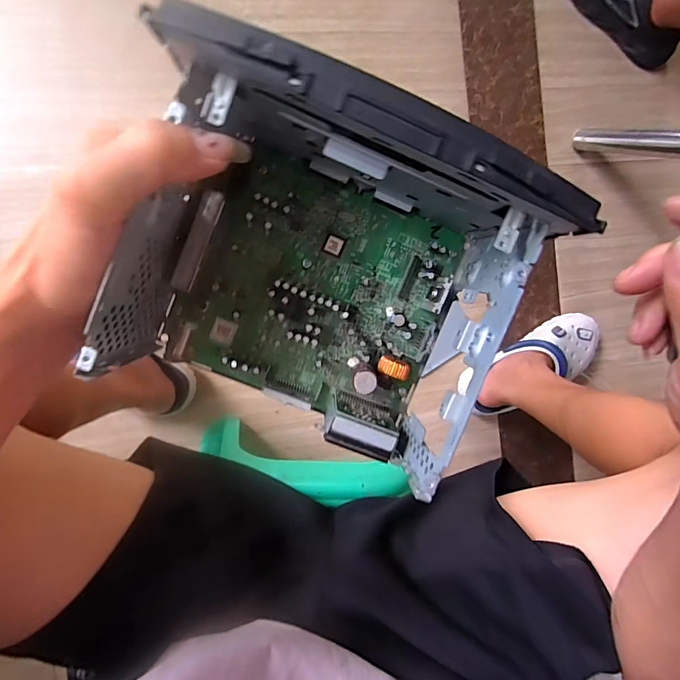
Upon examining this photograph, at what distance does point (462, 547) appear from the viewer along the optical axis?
1.343 ft

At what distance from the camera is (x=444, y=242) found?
0.927 feet

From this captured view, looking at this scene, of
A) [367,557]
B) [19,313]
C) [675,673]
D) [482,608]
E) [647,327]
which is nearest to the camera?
[19,313]

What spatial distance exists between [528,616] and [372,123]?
0.396m

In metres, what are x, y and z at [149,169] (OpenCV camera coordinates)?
(-0.074, -0.067, 0.166)

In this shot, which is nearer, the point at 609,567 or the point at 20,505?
the point at 20,505

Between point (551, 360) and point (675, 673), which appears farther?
point (551, 360)

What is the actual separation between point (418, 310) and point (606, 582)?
0.886 ft

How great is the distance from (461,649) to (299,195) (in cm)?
39.5

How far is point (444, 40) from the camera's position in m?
0.684

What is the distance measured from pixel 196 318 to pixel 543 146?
72.0 centimetres

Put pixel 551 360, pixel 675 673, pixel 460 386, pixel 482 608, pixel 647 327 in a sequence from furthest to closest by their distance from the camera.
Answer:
1. pixel 460 386
2. pixel 551 360
3. pixel 482 608
4. pixel 675 673
5. pixel 647 327

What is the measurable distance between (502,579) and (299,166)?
14.61 inches

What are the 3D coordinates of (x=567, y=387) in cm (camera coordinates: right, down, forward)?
(30.3, 6.2, 55.3)

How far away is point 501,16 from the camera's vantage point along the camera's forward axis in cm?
69.0

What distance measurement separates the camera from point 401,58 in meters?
0.688

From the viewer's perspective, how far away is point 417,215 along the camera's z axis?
27.9 cm

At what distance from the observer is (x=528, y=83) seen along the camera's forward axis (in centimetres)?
70.6

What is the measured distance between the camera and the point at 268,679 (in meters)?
0.278

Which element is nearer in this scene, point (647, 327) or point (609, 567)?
point (647, 327)

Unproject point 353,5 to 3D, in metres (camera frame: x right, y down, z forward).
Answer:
(0.023, -0.556, 0.676)

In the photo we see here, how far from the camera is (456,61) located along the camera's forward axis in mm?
690
